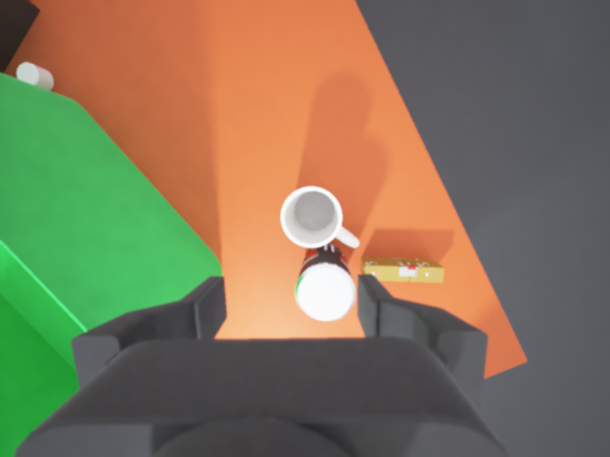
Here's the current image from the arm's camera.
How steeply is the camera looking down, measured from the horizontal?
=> 81 degrees
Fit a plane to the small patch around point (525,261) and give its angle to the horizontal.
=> 0 degrees
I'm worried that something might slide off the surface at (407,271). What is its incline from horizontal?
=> 2 degrees
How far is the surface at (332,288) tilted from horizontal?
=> 0 degrees
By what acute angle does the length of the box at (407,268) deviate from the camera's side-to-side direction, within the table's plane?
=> 0 degrees
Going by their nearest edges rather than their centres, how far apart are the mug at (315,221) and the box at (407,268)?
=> 0.035 meters
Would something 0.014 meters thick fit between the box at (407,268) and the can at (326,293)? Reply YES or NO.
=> YES
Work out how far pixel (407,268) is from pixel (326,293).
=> 0.135 meters
